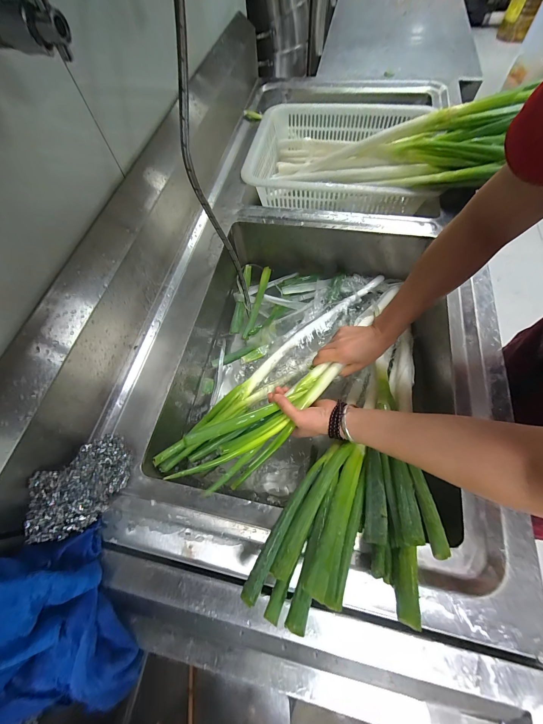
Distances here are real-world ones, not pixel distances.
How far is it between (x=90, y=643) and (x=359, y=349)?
0.489 m

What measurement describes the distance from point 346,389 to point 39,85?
577 millimetres

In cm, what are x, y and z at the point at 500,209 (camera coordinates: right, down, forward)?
(27.4, -18.3, 32.3)

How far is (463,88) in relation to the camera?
75.1 cm

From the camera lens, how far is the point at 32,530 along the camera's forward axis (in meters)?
0.271

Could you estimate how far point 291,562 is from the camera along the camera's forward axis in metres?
0.281

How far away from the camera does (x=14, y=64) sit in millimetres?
276

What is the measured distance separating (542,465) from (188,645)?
15.21 inches

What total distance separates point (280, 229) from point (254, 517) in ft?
1.728

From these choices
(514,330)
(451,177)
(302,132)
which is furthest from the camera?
(514,330)

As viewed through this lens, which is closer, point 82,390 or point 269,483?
point 82,390

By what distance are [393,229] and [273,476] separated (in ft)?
1.683

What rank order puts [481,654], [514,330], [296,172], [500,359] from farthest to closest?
[514,330]
[296,172]
[500,359]
[481,654]

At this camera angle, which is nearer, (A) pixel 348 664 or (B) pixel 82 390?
(A) pixel 348 664

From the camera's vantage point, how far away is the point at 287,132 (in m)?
0.773

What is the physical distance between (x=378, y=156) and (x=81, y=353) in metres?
0.683

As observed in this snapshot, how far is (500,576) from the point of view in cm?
29.3

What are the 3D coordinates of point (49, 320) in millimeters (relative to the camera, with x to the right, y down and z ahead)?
(-265, -50, 322)

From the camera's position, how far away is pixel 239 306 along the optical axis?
0.616 m

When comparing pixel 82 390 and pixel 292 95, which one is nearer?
pixel 82 390

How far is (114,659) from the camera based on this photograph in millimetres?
271

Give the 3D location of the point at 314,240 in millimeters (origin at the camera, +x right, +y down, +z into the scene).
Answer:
(93, -261, 578)

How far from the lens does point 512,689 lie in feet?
0.815
